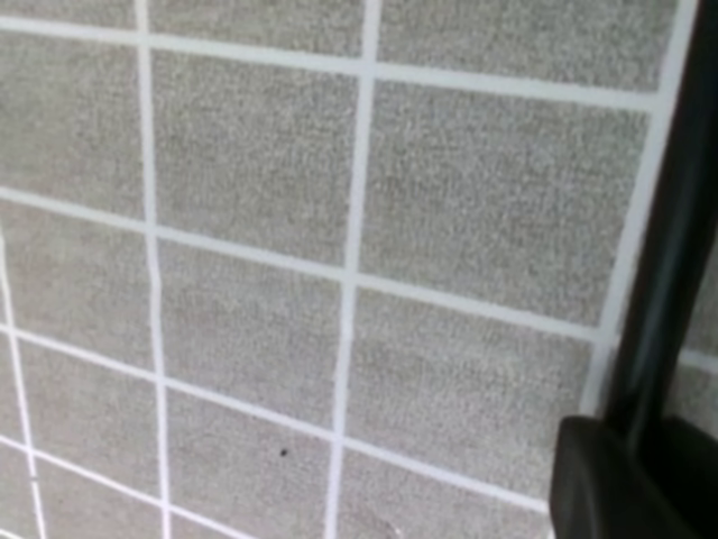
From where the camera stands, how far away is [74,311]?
0.152 meters

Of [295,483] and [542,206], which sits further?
[295,483]

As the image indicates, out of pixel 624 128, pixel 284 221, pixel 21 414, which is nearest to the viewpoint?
pixel 624 128

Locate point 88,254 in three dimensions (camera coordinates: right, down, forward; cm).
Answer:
(-5.4, -0.7, 14.4)

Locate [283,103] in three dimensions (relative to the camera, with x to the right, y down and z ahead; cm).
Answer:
(-1.1, -3.1, 11.4)

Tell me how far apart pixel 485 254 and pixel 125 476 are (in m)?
0.107

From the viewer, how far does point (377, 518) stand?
136mm

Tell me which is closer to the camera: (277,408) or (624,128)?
(624,128)

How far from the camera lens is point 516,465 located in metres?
0.119

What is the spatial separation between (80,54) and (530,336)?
0.095 metres

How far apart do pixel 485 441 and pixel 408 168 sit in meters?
0.049

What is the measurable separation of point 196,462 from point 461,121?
0.096 meters

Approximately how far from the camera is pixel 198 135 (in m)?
0.123

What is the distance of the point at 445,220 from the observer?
4.29 inches

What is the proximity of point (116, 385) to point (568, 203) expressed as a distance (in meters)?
0.106

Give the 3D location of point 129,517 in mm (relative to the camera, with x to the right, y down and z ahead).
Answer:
(-54, 56, 169)

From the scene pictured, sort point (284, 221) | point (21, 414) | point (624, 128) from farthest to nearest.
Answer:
point (21, 414) → point (284, 221) → point (624, 128)

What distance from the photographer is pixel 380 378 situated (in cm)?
12.4

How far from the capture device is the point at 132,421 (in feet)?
0.515

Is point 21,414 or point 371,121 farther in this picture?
point 21,414

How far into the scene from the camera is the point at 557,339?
10.8cm

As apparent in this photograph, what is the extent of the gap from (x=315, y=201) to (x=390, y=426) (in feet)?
0.144

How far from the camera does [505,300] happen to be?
109 millimetres
